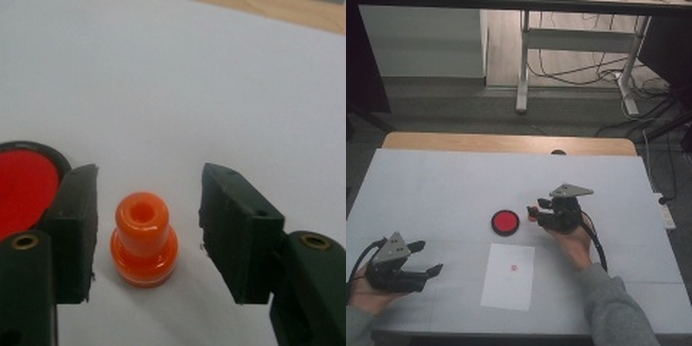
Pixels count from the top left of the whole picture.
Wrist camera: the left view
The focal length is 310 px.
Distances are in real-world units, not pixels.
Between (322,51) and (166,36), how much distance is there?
0.11 m

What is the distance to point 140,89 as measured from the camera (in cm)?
20.9

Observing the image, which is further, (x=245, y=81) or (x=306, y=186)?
(x=245, y=81)

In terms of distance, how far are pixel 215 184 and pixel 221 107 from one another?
0.377 feet

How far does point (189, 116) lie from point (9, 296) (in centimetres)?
15.6

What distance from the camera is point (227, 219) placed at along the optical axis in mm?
85

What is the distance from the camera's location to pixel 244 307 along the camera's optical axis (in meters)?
0.12

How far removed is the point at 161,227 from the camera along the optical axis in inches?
4.26

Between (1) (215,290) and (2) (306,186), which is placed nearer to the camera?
(1) (215,290)

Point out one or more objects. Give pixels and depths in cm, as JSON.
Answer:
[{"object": "orange stamp", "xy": [145, 238], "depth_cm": 10.7}]

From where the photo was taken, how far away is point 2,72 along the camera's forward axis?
0.739ft

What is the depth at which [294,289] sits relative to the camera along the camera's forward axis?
2.57 inches

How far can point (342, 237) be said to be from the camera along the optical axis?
0.463 ft

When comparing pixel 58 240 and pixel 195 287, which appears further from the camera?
pixel 195 287

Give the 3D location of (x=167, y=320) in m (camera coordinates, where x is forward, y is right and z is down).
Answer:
(0.116, -0.002, 0.054)

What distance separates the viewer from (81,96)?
0.20 meters

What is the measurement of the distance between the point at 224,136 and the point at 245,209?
110 mm

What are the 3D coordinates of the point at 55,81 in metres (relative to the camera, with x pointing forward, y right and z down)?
(0.217, -0.085, -0.067)
